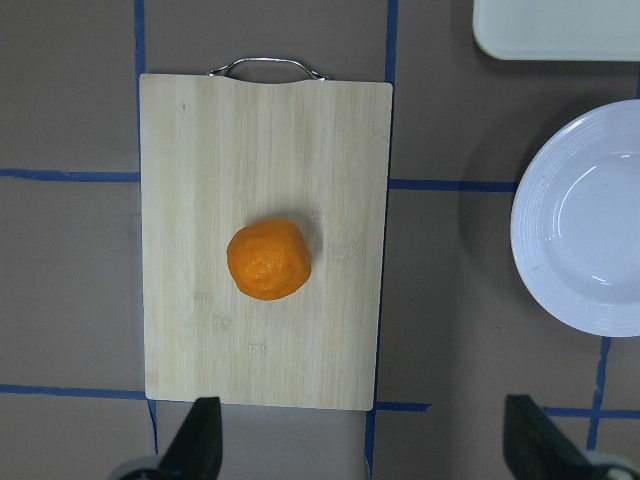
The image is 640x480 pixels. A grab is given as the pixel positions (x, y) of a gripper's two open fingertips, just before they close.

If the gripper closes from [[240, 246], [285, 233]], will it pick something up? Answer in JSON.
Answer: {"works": false, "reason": "too_narrow"}

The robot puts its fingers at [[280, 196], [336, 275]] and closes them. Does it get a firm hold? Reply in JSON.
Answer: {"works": false, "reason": "slips"}

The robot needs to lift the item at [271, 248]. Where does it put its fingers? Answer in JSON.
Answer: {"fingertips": [[230, 230], [309, 287]]}

